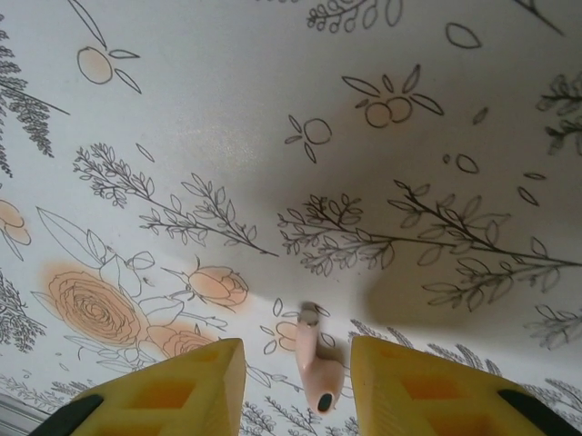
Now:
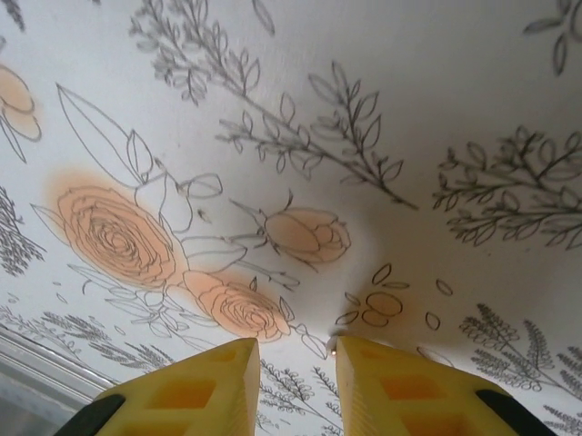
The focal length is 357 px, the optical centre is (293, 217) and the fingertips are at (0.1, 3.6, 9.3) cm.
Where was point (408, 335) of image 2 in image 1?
[317, 354]
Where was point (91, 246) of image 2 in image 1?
[78, 318]
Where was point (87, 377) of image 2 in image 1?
out of view
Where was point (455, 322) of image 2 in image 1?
[343, 338]
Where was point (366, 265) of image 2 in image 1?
[265, 302]
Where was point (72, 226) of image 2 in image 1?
[62, 304]
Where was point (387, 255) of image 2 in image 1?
[275, 292]
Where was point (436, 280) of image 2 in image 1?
[315, 306]
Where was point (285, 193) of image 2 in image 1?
[193, 257]
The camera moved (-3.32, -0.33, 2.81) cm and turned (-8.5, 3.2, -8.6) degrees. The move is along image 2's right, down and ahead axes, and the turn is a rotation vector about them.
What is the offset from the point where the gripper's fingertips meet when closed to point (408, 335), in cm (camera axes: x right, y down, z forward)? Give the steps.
Match in image 1: (317, 354)
Lens distortion: small
With the camera's turn undone = (317, 354) rotated by (8.5, -3.2, 8.6) degrees = (280, 297)
Parallax in x = 280 - 408 = -128 px
Pixels from centre = 280 - 293 = -13 px
Depth = (focal length * move right - pixels from centre * move ahead) / parallax = (357 * (-3.32) - (-13) * 2.81) / (-128) = (-1185.24 - (-36.53)) / (-128) = -1148.71 / (-128) = 9.0 cm
Right of the camera = (x - centre x) * depth / focal length = (408 - 293) * 9.0 / 357 = 2.9 cm
Down from the camera = (y - centre y) * depth / focal length = (335 - 217) * 9.0 / 357 = 3.0 cm
From the fingertips = (right, down, depth) - fingertips = (2.9, 3.0, 9.0) - (0.1, 3.6, 9.3) = (2.8, -0.6, -0.3) cm
Would closing now pinch that exact spot? maybe
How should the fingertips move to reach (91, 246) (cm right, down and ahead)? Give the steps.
Match in image 1: (78, 318)
Lens distortion: small
With the camera's turn undone = (78, 318) rotated by (8.5, -3.2, 8.6) degrees = (46, 231)
Parallax in x = 46 - 91 = -45 px
Pixels from centre = 46 - 293 = -247 px
Depth = (focal length * move right - pixels from centre * move ahead) / parallax = (357 * (-3.32) - (-247) * 2.81) / (-45) = (-1185.24 - (-694.07)) / (-45) = -491.17 / (-45) = 10.9 cm
Right of the camera = (x - centre x) * depth / focal length = (91 - 293) * 10.9 / 357 = -6.2 cm
Down from the camera = (y - centre y) * depth / focal length = (246 - 217) * 10.9 / 357 = 0.9 cm
From the fingertips = (right, down, depth) - fingertips = (-6.2, 0.9, 10.9) - (0.1, 3.6, 9.3) = (-6.3, -2.7, 1.6) cm
Would closing now pinch that exact spot? no
